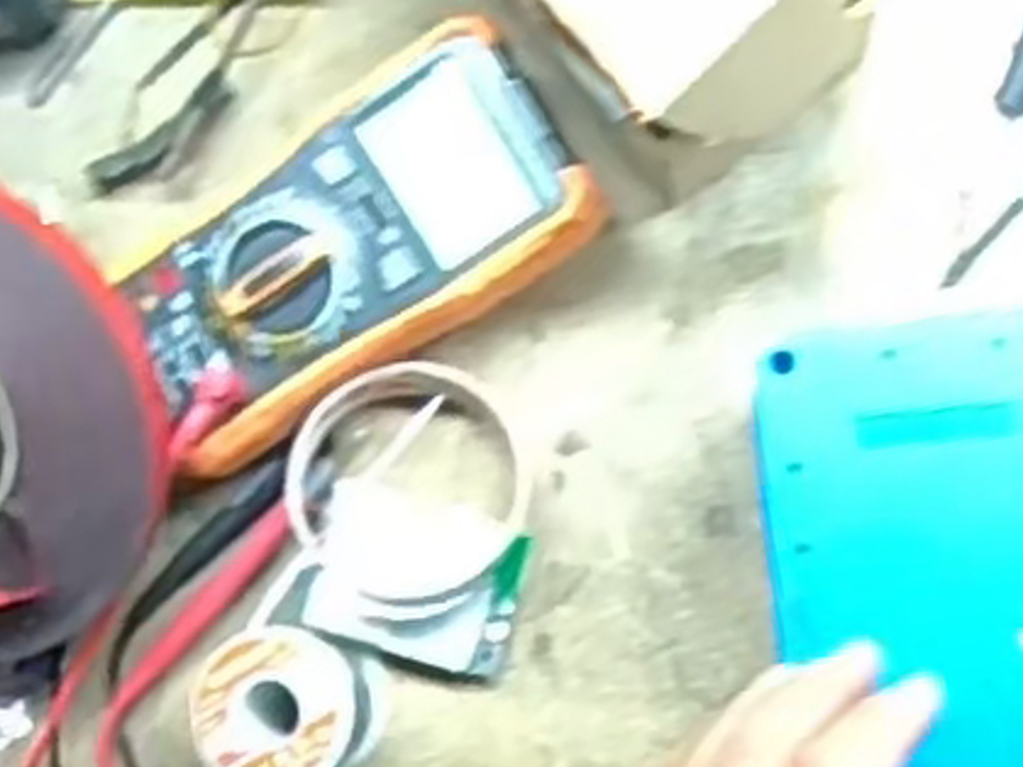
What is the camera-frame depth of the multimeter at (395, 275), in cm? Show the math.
Edges: (156, 372), (548, 114)
True size across the line of sight ≈ 16.0 cm
Size in pixels = √((548 − 156)² + (372 − 114)²) = 469 px
Focal length ≈ 1700 px
Distance = focal length × true size / size in pixels = 1700 × 16.0 / 469 = 58.0 cm
